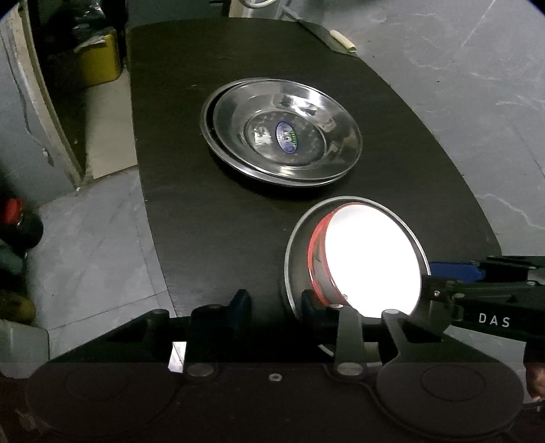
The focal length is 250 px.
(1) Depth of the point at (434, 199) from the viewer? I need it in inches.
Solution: 12.0 in.
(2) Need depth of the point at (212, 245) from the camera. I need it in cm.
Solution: 20.2 cm.
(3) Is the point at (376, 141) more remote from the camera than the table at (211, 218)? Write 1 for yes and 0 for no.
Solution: 1
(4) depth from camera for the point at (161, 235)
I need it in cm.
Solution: 19.4 cm.
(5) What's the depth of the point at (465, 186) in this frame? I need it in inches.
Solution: 13.9 in.
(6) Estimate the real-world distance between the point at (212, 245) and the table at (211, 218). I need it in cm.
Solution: 2.5 cm.
